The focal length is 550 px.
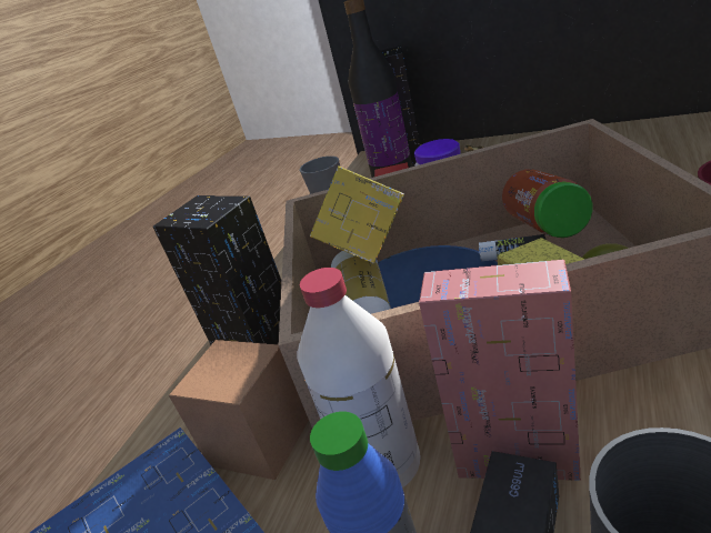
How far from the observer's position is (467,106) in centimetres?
103.6

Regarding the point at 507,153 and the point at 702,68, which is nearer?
the point at 507,153

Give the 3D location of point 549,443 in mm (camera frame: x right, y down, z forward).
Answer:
(140, 128, 396)

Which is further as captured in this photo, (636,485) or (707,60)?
(707,60)

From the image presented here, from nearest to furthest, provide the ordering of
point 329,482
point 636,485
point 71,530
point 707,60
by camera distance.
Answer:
point 329,482, point 636,485, point 71,530, point 707,60

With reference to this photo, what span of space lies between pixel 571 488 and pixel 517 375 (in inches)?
4.49

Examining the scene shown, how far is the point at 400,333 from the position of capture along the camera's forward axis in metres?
0.45

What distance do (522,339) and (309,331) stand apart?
144 millimetres

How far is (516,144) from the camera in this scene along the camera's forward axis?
26.87 inches

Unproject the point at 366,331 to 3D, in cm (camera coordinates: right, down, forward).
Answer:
(0.7, 4.6, 38.3)

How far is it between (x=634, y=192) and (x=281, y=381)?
43.5 centimetres

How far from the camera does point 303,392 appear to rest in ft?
1.55

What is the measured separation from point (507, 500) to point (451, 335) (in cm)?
11.9

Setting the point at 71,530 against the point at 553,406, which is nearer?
the point at 553,406

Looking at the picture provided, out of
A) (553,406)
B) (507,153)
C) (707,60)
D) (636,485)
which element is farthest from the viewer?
(707,60)

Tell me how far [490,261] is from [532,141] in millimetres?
182

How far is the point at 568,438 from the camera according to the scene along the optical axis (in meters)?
0.39

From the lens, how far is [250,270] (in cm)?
56.2

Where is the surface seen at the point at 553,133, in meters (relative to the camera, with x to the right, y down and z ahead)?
(0.246, -0.165, 0.680)

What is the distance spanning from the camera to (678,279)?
1.466ft

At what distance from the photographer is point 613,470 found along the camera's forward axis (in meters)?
0.32

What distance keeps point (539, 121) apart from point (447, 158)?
0.41 m

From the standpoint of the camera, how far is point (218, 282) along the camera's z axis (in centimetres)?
54.8
